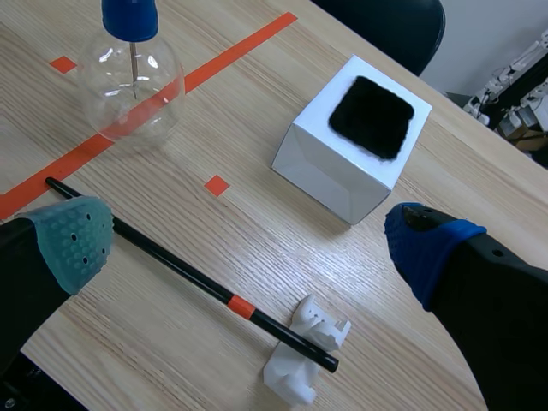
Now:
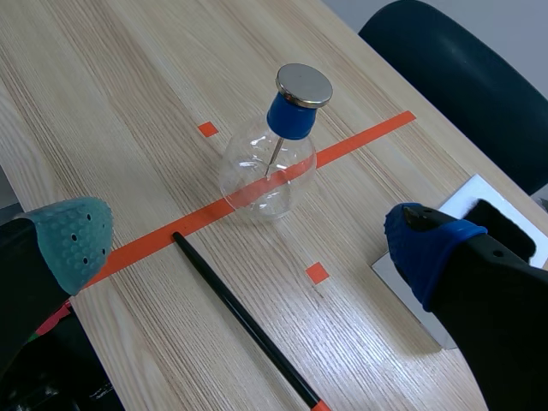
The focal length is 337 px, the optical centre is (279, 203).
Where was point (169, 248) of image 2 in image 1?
[46, 196]
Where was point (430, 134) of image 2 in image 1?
[313, 31]
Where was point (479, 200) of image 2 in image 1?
[358, 77]
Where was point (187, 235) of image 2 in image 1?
[63, 179]
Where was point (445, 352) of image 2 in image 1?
[354, 228]
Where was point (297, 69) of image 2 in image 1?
out of view
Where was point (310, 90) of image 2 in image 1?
out of view
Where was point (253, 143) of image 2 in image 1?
[102, 60]
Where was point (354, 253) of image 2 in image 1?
[252, 159]
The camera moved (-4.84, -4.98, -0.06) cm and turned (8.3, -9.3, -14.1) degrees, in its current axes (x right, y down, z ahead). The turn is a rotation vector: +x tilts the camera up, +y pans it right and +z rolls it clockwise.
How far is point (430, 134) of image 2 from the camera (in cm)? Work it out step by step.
Same point in image 1: (313, 31)
Lens distortion: small
Corrected for the turn = (313, 31) rotated by (-8.3, 9.3, 14.1) degrees = (400, 103)
Parallax in y = 103 − 134 = -31 px
Pixels from centre = 103 − 203 = -100 px
Depth = (focal length × move down − pixels from centre × move ahead) / parallax = (337 × (-4.98) − (-100) × (-0.06)) / (-31) = (-1678.26 − 6) / (-31) = -1684.26 / (-31) = 54.3 cm
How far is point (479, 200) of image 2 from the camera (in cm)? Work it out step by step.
Same point in image 1: (358, 77)
Lens distortion: small
Corrected for the turn = (358, 77) rotated by (-8.3, 9.3, 14.1) degrees = (437, 154)
Parallax in y = 154 − 200 = -46 px
Pixels from centre = 154 − 203 = -49 px
Depth = (focal length × move down − pixels from centre × move ahead) / parallax = (337 × (-4.98) − (-49) × (-0.06)) / (-46) = (-1678.26 − 2.94) / (-46) = -1681.2 / (-46) = 36.5 cm
